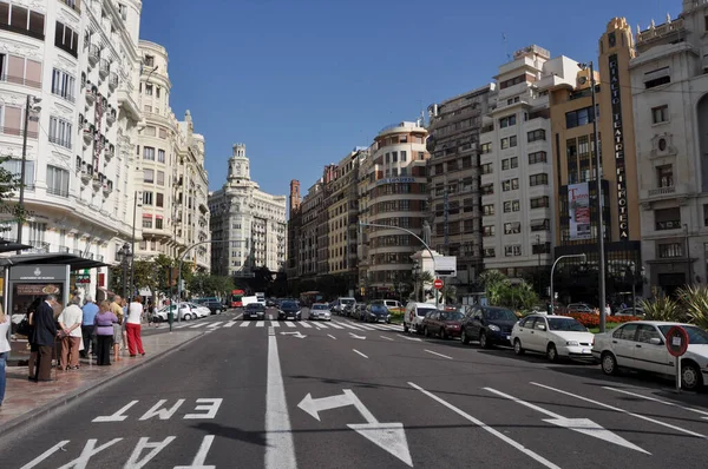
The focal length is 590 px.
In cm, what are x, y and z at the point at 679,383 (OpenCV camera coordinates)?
(637, 292, 1158)

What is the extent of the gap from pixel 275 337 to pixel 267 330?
599 centimetres

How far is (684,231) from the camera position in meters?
54.0

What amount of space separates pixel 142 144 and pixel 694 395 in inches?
2661

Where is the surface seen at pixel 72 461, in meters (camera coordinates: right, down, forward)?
(-3.02, 2.43, 6.34)

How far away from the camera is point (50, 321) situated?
11.9m

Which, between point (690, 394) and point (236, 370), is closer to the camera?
point (690, 394)

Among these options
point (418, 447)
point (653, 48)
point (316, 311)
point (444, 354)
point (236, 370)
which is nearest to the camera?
point (418, 447)

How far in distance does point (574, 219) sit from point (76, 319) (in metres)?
56.9

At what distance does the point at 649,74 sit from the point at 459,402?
58286mm

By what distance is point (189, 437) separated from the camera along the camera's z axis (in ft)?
24.0

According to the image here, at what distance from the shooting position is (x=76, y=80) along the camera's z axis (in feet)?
119

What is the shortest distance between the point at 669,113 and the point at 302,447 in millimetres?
59932

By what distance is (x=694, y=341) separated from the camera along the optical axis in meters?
12.7

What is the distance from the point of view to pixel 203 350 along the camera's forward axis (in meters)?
20.0

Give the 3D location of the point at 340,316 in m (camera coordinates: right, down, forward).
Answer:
(-1.43, 8.66, 62.41)

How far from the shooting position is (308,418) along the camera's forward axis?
8383 mm

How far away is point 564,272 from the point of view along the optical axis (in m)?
62.8

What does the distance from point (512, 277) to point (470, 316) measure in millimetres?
46260

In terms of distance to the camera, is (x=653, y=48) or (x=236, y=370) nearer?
(x=236, y=370)

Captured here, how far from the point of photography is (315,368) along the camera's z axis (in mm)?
14523

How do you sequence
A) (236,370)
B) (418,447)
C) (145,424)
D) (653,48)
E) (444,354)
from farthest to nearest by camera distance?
(653,48) → (444,354) → (236,370) → (145,424) → (418,447)
